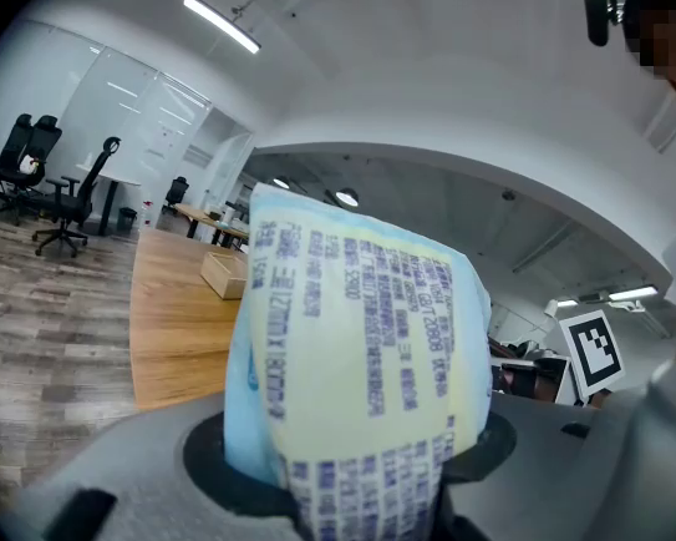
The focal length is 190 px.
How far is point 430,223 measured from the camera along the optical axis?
5.934 m

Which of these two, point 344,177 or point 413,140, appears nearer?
point 413,140

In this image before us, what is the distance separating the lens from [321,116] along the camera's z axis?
2.336 metres

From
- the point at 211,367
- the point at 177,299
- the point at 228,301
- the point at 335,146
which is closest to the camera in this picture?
the point at 211,367

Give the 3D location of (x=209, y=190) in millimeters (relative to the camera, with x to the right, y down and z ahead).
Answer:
(-2775, -1773, 3584)

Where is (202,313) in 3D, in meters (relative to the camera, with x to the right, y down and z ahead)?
(-0.320, 0.094, 0.387)

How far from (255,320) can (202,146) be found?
6.210m

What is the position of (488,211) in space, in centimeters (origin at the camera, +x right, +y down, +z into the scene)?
(350.4, -148.4, 360.6)

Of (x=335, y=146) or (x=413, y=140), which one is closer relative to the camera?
(x=413, y=140)

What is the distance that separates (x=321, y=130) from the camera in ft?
7.296

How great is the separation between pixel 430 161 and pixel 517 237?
4.304 meters

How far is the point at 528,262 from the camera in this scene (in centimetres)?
375.6

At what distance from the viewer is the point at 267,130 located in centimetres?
317.5

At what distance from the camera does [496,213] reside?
3.490 meters

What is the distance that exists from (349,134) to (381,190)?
3.936m

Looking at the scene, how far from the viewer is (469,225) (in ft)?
15.109

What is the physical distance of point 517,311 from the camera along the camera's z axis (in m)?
4.670

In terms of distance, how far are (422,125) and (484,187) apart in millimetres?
2755

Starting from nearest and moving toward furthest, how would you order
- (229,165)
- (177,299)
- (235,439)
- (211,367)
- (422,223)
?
(235,439), (211,367), (177,299), (229,165), (422,223)

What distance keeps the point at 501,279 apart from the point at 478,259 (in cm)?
107.1

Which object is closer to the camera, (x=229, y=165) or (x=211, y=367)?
(x=211, y=367)

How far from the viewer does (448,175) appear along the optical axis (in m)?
3.433

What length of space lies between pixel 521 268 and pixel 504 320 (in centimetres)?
195.9
